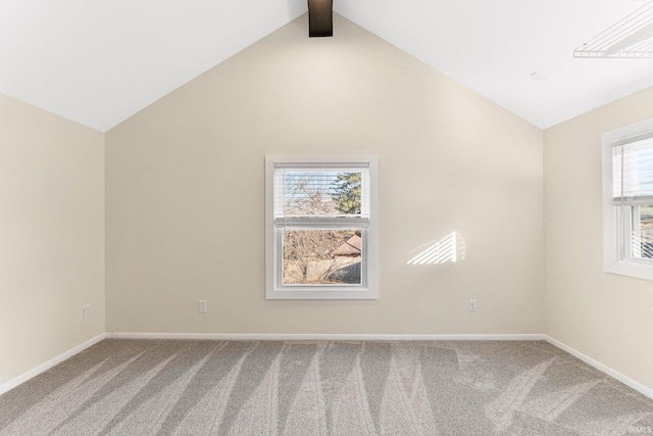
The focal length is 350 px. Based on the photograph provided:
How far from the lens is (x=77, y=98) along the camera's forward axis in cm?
300

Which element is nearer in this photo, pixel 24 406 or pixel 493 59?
pixel 24 406

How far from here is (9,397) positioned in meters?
2.46

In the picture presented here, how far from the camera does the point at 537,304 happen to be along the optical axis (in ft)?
11.9

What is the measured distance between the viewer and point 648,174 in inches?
102

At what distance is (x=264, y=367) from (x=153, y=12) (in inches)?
116

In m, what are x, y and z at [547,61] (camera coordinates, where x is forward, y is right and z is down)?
(2.80, 1.77, -1.25)

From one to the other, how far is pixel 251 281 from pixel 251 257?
0.80 ft

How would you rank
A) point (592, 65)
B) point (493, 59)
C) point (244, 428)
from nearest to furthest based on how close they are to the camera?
1. point (244, 428)
2. point (592, 65)
3. point (493, 59)

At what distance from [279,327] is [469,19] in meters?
3.29

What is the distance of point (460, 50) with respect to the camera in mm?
3191

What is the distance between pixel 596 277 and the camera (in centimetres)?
298

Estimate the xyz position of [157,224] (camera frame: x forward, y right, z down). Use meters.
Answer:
(3.65, -1.76, 0.06)

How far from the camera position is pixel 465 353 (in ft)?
10.7

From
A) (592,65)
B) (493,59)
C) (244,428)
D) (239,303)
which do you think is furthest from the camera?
(239,303)

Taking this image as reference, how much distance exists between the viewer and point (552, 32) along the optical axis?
8.27ft

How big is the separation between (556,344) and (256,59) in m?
4.17

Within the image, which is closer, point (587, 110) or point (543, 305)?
point (587, 110)

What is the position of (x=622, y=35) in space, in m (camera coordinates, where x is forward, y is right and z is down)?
(2.31, 1.95, -1.20)

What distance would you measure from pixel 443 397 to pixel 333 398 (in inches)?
30.7

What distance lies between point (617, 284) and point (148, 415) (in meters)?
3.56

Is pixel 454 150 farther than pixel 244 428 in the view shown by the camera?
Yes

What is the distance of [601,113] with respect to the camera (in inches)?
115
